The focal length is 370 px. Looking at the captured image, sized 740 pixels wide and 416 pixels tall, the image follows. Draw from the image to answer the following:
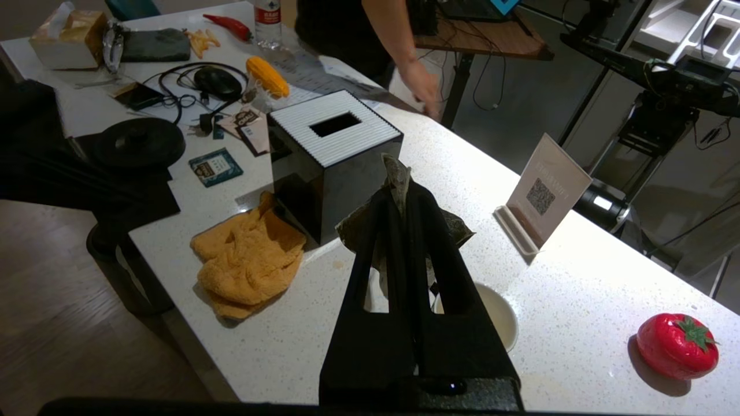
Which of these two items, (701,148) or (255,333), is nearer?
(255,333)

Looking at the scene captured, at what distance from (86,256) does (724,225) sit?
231.9 cm

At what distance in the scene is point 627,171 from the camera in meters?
1.31

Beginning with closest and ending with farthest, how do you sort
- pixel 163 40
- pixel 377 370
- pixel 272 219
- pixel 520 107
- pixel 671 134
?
pixel 377 370
pixel 272 219
pixel 163 40
pixel 671 134
pixel 520 107

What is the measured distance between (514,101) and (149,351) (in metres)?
1.64

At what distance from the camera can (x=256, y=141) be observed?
68.1cm

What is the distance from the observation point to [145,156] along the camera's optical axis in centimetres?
59.4

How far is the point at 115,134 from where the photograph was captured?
61.5cm

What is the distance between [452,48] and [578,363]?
932mm

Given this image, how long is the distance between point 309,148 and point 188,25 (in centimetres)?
74.9

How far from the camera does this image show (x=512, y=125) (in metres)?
1.59

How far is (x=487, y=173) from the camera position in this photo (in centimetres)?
69.7

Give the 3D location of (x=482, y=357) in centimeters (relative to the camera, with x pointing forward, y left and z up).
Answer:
(7.2, -2.2, -2.9)

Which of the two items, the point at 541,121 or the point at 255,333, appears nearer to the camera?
the point at 255,333

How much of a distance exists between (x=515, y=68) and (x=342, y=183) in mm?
1259

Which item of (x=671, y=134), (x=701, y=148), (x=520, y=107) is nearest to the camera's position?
(x=671, y=134)

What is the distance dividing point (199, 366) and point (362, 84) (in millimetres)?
1015

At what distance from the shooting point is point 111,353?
3.907ft

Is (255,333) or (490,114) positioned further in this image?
(490,114)

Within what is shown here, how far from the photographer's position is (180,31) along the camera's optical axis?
910mm

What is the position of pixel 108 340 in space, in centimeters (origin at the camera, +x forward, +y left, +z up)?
(121.9, 86.7, -43.8)

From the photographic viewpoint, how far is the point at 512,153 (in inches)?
65.35

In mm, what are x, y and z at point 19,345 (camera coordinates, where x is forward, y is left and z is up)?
(1187, 1131, -443)
